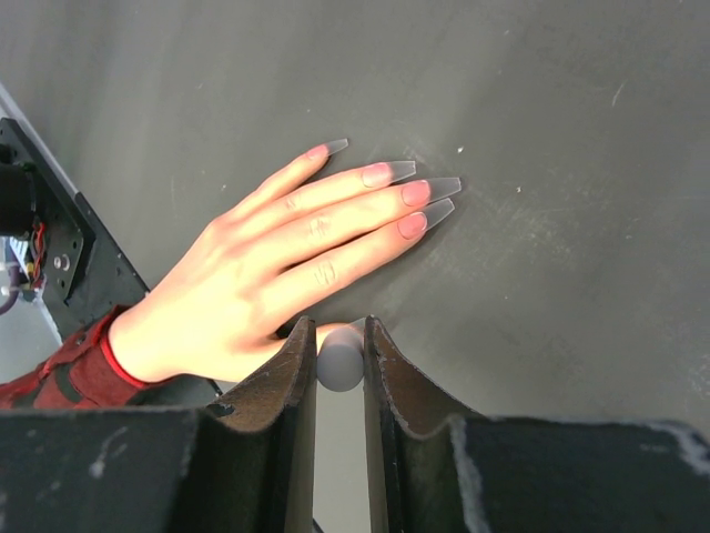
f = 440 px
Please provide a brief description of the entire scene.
A hand with long, translucent nail tips rests on a grey surface. In the foreground, two dark gripper fingers hold a rounded grey object near the thumb. Part of a black mechanical assembly with wires is visible at the left edge.

The point at <111, 157> further away than the point at <280, 308>?
yes

Taking 31 centimetres as the threshold, is the round white brush cap at <340, 364> beyond it from the camera?
no

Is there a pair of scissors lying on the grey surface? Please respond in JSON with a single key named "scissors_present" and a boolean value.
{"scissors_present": false}

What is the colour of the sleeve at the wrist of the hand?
Dark red

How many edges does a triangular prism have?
Nine edges

Give the range difference of the point at <274, 190> relative to the point at <685, 323>. Round it. Say it as you would aloud.
seven centimetres

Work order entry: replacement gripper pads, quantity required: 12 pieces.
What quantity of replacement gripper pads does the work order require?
The work order requires 12 pieces.

